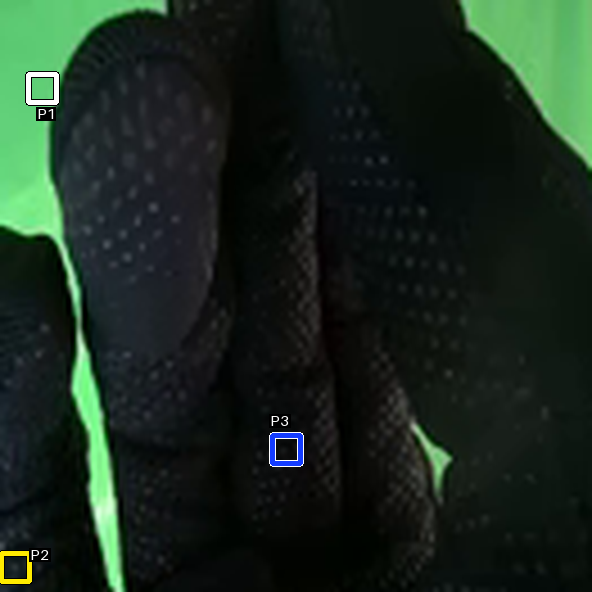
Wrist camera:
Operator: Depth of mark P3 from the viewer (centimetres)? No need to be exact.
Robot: roughly 10 cm
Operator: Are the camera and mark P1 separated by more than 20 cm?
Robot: yep
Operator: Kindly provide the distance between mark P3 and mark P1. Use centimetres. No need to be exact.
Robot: roughly 47 cm
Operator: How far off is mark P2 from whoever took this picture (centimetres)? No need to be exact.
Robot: roughly 9 cm
